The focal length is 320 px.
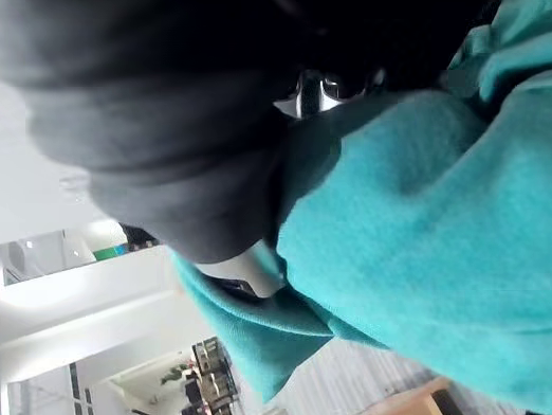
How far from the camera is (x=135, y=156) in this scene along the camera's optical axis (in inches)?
2.47

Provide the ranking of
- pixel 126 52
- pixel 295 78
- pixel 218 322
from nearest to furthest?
pixel 126 52 → pixel 295 78 → pixel 218 322

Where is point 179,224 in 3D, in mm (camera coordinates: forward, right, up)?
(74, -22, -4)

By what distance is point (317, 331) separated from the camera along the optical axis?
0.097 m

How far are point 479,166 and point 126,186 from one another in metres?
0.072

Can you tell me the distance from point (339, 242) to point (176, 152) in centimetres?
4.0

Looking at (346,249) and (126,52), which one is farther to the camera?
(346,249)

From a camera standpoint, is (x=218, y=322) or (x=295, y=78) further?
(x=218, y=322)

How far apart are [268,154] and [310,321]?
0.054 m

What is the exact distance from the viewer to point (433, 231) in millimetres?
64

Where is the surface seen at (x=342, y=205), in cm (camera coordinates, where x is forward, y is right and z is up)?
(7.1, 1.5, 0.0)

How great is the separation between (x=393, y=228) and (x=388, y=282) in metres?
0.013

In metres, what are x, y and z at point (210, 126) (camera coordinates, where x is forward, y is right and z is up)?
(0.062, -0.012, 0.015)

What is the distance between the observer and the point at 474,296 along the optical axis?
0.206ft

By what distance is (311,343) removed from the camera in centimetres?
11.7

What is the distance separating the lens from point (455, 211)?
6.3 cm

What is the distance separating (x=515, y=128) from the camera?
5.9 cm

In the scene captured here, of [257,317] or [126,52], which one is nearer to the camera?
[126,52]

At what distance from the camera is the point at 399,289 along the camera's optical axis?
70 millimetres

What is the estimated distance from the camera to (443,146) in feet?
0.214

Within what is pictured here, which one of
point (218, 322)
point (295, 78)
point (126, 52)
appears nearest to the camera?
point (126, 52)

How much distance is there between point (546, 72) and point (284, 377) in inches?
4.69
